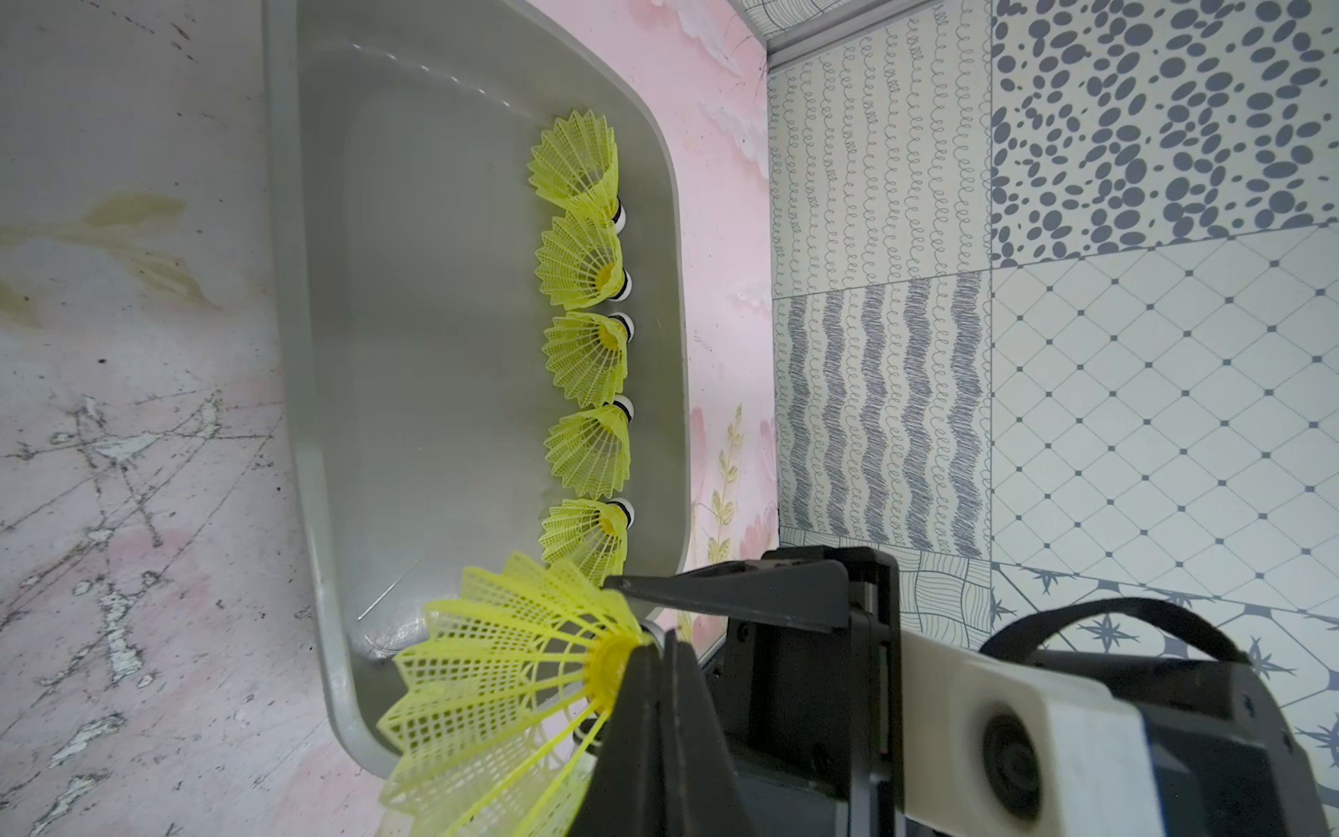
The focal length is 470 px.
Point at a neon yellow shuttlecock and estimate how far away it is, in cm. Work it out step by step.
Position in the image: (588, 338)
Endpoints: (548, 357), (626, 360)
Span in pixels = sqrt((626 - 548)^2 + (360 - 357)^2) = 78 px
Actual span: about 5.7 cm
Distance = focal length * actual span / span in pixels = 470 * 5.7 / 78 = 34.3 cm
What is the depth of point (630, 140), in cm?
34.3
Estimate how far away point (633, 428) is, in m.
0.393
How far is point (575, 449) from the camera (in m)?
0.340
